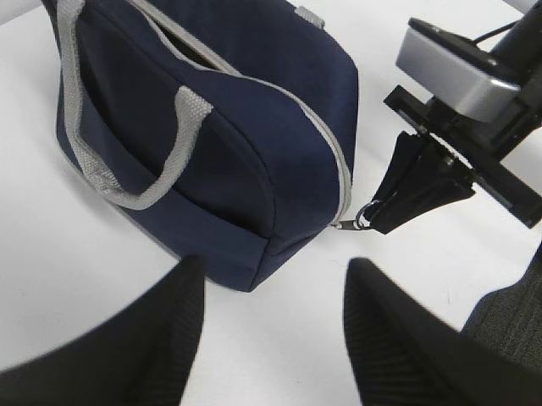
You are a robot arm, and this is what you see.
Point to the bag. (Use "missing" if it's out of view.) x=229, y=245
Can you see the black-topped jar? No
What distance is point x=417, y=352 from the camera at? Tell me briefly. Maybe 7 cm.
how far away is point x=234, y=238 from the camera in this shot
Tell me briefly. Maybe 29 cm.
